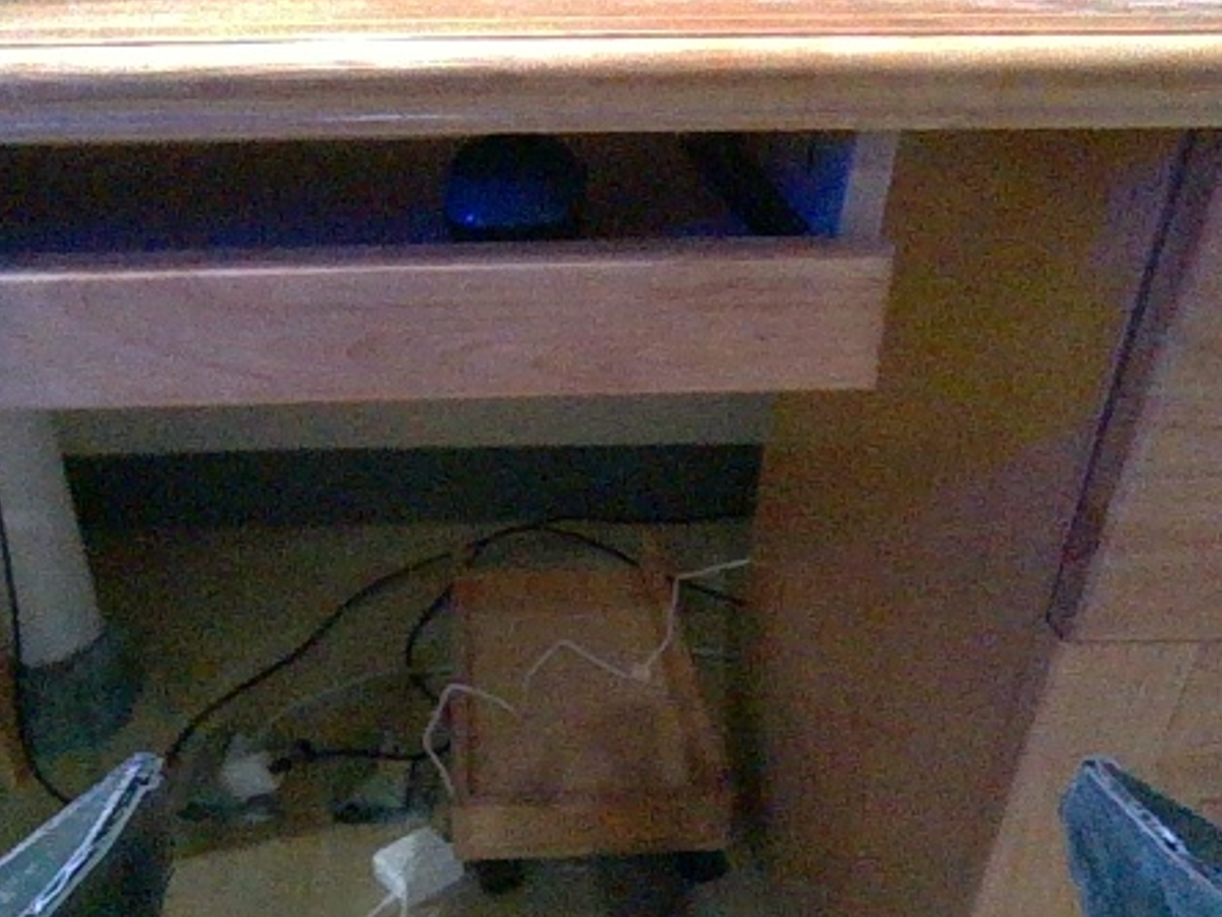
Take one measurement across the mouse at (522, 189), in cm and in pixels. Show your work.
Actual size ≈ 4.6 cm
Endpoints: (443, 189), (583, 189)
Size in the image = 583 - 443 = 140 px
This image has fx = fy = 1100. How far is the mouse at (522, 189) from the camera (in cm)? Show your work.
Depth = focal length × actual size / size in the image = 1100 × 4.6 / 140 = 36.1 cm
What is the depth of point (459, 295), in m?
0.340
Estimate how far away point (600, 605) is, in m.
1.256
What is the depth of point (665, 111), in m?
0.314
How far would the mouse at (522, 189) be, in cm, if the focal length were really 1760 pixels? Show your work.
Depth = focal length × actual size / size in the image = 1760 × 4.6 / 140 = 57.8 cm
